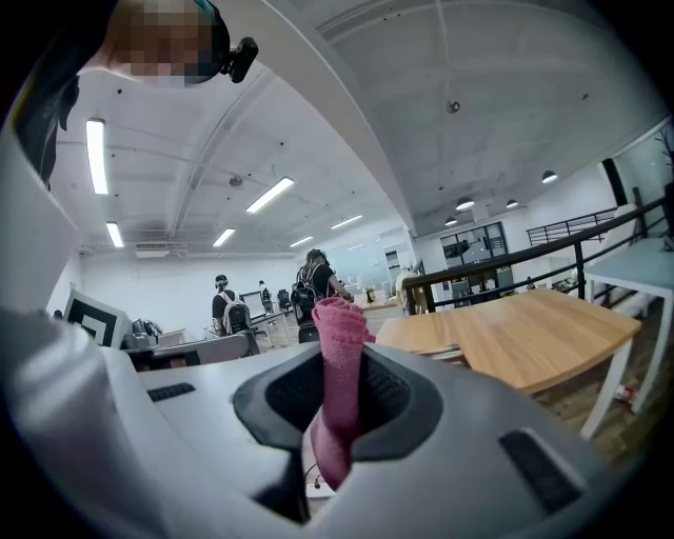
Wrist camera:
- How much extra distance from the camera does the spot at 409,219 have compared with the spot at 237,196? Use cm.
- 71 cm.
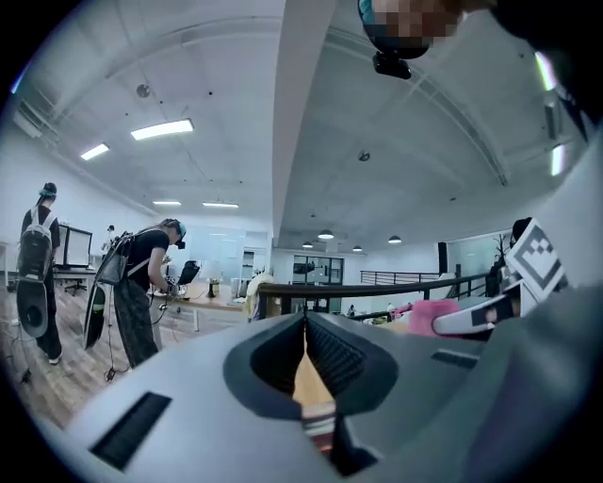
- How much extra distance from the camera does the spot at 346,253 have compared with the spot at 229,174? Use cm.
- 320 cm.
